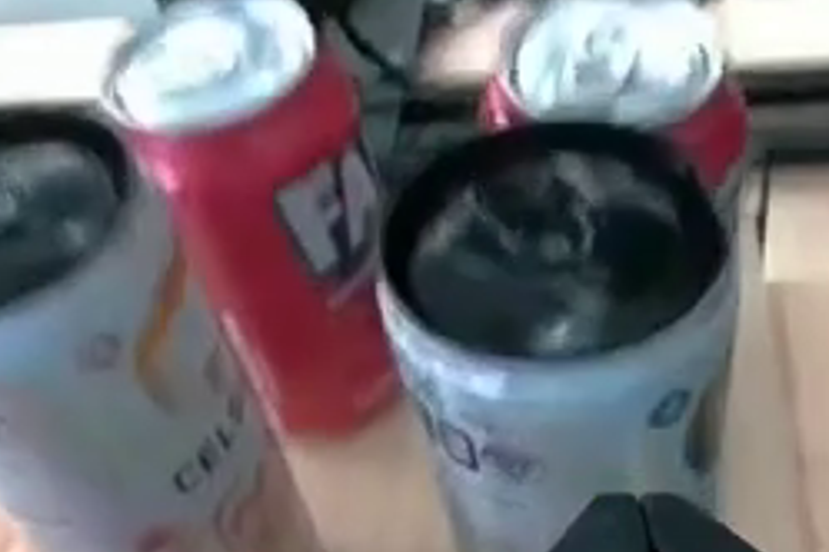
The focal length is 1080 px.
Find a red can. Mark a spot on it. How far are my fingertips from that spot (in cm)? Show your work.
Where the fingertips would meet: at (646, 546), depth: about 11.0 cm
Red can: at (617, 51), depth: about 24.9 cm
Ahead = object depth - fingertip depth = 24.9 - 11.0 = 13.9 cm
Right of the fingertips: about 0.6 cm
Down from the fingertips: about -9.0 cm
Distance = sqrt(ahead^2 + right^2 + down^2) = sqrt(13.9^2 + 0.6^2 + (-9.0)^2) = 16.6 cm
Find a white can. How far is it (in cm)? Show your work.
Location: (557, 294)
Edges: (411, 395), (737, 287)
Span in the image = sqrt((737 - 411)^2 + (395 - 287)^2) = 343 px
Real span: about 5.2 cm
Distance from the camera = focal length * real span / span in the image = 1080 * 5.2 / 343 = 16.4 cm
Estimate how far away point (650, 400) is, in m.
0.160
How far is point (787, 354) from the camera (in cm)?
53.5
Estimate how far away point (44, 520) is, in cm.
20.5
